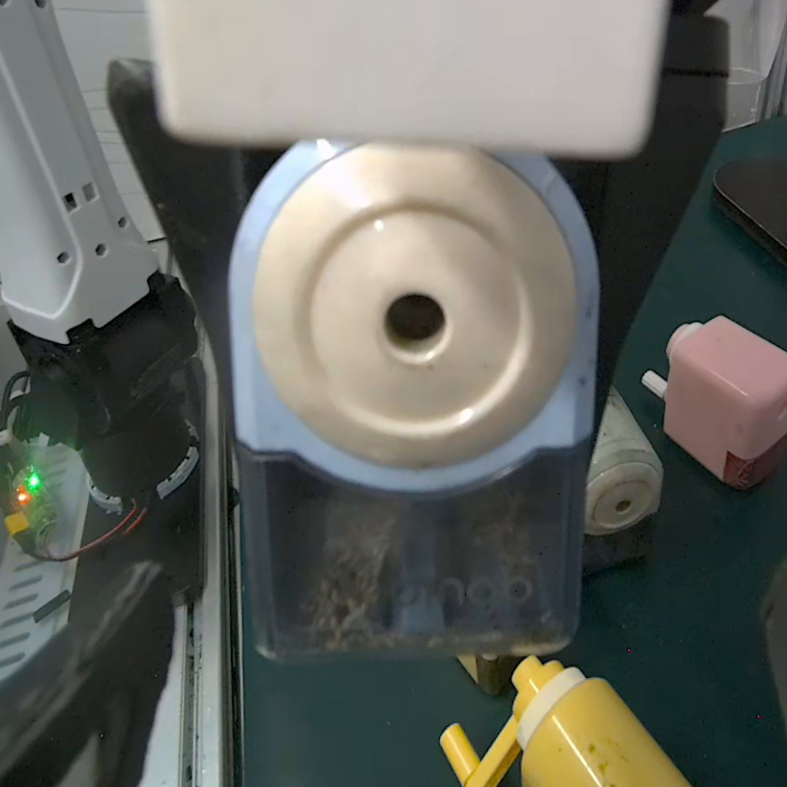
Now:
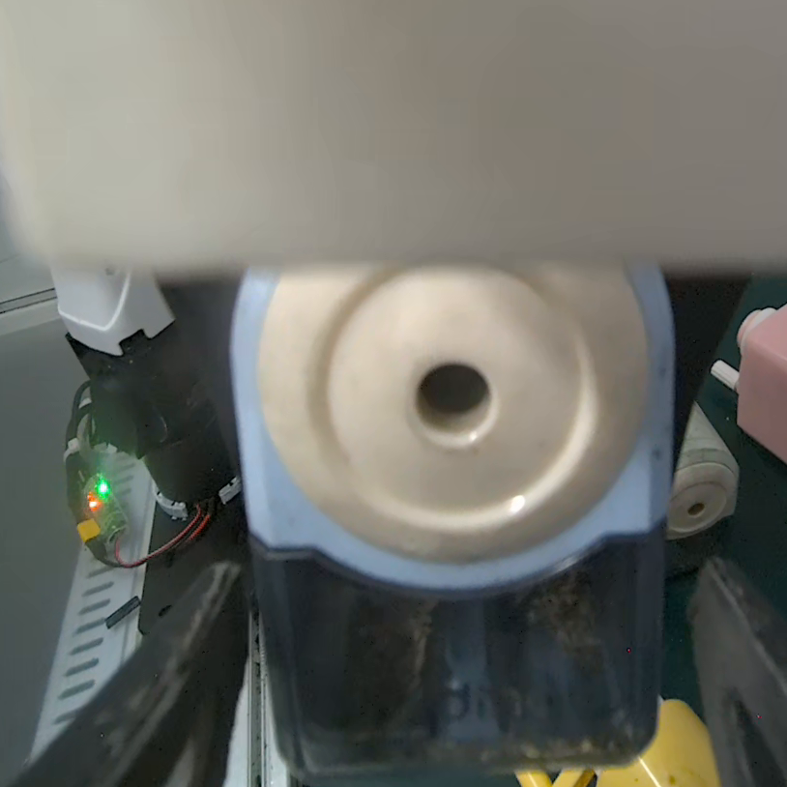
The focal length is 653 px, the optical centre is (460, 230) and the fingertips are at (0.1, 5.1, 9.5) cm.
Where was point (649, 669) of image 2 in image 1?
[572, 577]
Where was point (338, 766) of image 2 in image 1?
[306, 652]
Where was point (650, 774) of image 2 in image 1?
[570, 743]
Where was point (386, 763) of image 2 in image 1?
[346, 649]
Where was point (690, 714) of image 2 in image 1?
[608, 690]
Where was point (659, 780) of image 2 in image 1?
[579, 748]
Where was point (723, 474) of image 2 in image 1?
[649, 473]
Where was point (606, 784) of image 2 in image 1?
[531, 757]
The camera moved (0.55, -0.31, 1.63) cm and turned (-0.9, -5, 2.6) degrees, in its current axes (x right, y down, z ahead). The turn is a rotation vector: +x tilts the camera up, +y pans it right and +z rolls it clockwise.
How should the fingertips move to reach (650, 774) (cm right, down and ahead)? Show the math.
In image 1: (570, 743)
Lens distortion: small
With the camera's turn undone = (570, 743) rotated by (0.9, 5, -2.6) degrees = (651, 730)
Shift in y = 730 - 774 = -44 px
Pixels from centre = 730 - 230 = 500 px
Depth = (focal length * move down - pixels from centre * move ahead) / shift = (653 * (-0.31) - 500 * 1.63) / (-44) = (-202.43 - 815) / (-44) = -1017.43 / (-44) = 23.1 cm
Right of the camera: about 6.7 cm
Down from the camera: about 18.0 cm
Offset = (right, down, depth) - fingertips = (6.7, 18.0, 23.1) - (0.1, 5.1, 9.5) = (6.6, 12.9, 13.6) cm
Between the fingers? no
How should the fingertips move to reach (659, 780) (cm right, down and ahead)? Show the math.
In image 1: (579, 748)
Lens distortion: small
With the camera's turn undone = (579, 748) rotated by (0.9, 5, -2.6) degrees = (661, 735)
Shift in y = 735 - 780 = -45 px
Pixels from centre = 735 - 230 = 505 px
Depth = (focal length * move down - pixels from centre * move ahead) / shift = (653 * (-0.31) - 505 * 1.63) / (-45) = (-202.43 - 823.15) / (-45) = -1025.58 / (-45) = 22.8 cm
Right of the camera: about 6.9 cm
Down from the camera: about 18.0 cm
Offset = (right, down, depth) - fingertips = (6.9, 18.0, 22.8) - (0.1, 5.1, 9.5) = (6.8, 12.9, 13.3) cm
Between the fingers? no
